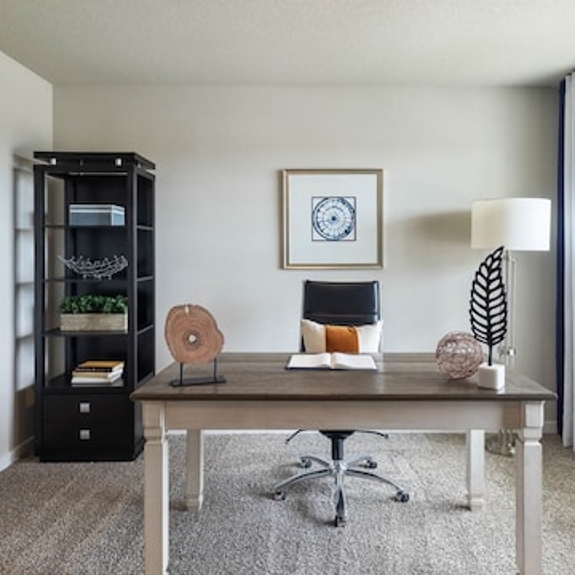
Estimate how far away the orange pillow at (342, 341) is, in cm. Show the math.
Edges: (325, 339), (359, 339)
True span ≈ 17.1 cm
Span in the image = 359 - 325 = 34 px
Focal length ≈ 520 px
Depth = focal length * true span / span in the image = 520 * 17.1 / 34 = 261.5 cm
